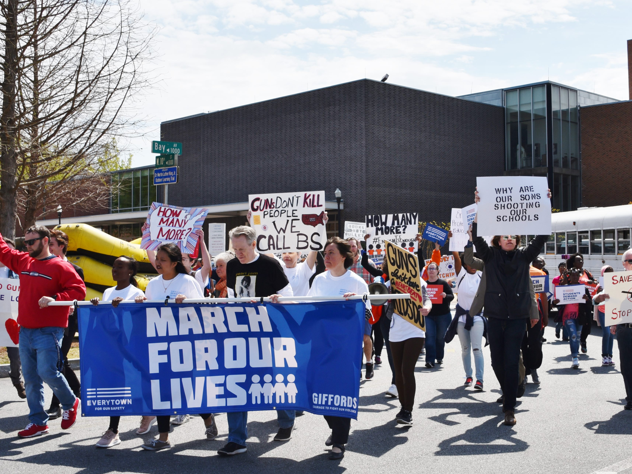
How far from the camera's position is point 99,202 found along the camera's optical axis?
23442 mm

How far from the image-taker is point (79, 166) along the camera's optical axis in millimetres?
19492

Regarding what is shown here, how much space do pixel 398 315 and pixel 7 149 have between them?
34.7 ft

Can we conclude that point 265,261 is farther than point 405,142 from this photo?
No

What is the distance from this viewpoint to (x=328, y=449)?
283 inches

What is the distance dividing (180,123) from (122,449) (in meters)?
48.5

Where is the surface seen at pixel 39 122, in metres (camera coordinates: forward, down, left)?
(15.90, -2.21, 5.32)

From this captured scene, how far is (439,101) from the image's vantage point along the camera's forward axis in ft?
153

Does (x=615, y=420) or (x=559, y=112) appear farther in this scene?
(x=559, y=112)

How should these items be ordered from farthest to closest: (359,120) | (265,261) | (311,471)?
(359,120) → (265,261) → (311,471)

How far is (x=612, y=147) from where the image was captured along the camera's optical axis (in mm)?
44752

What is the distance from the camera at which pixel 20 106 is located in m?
16.3

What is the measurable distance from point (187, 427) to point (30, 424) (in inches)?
59.0

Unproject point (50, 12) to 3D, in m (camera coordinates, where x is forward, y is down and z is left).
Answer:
(16.08, -4.38, 5.17)

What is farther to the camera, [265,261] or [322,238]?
[322,238]

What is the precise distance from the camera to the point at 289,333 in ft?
23.2

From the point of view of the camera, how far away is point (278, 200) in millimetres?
15731

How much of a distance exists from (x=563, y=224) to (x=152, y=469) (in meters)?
17.3

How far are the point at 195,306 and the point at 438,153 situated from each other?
4031 cm

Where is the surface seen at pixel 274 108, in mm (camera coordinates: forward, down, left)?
(47729, -7588, 2413)

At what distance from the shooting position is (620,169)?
44.1 meters

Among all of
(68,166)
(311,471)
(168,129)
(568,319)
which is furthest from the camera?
(168,129)

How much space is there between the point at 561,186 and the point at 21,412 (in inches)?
1700
